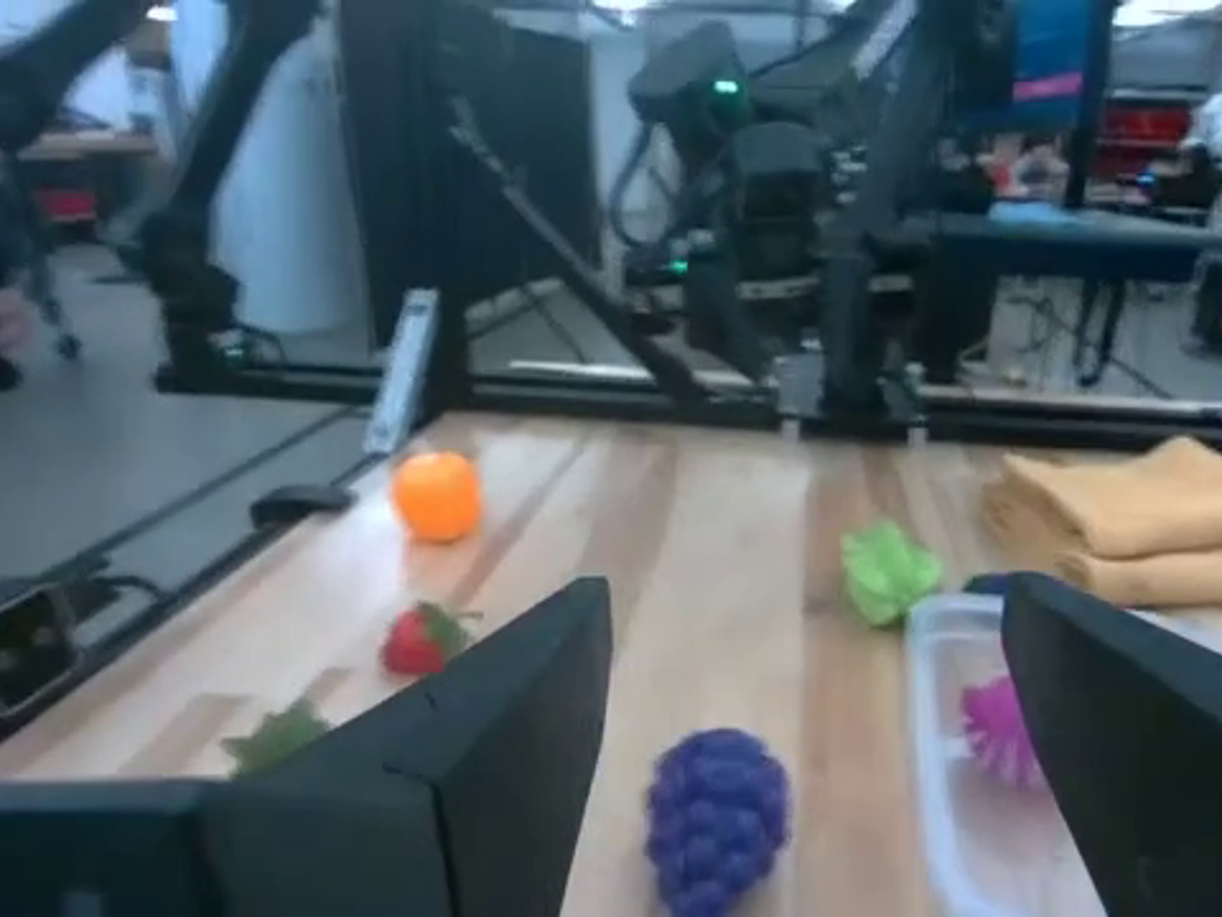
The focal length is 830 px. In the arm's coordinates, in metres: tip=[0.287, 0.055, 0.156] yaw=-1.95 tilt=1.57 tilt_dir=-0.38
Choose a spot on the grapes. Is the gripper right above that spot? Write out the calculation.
Grapes: at (721, 813)
Going straight down, the gripper lands: below the image
Offset right in the image ≈ -0.002 m
Offset up in the image ≈ 0.110 m
Image right, in the arm's axes = (cos(yaw), sin(yaw)) = (cos(-1.95), sin(-1.95)) = (-0.370, -0.929)
Image up, in the arm's axes = (-sin(yaw), cos(yaw)) = (0.929, -0.370)
Move = offset right * image right + offset up * image up = -0.002 * (-0.370, -0.929) + 0.110 * (0.929, -0.370) = (0.103, -0.039) m
Target = tip + move = (0.287, 0.055) + (0.103, -0.039) = (0.390, 0.016) m
Length of the move = sqrt(0.103^2 + (-0.039)^2) = 0.110 m
Lined up (within 0.02 m)? 0.110 >= 0.02, so no
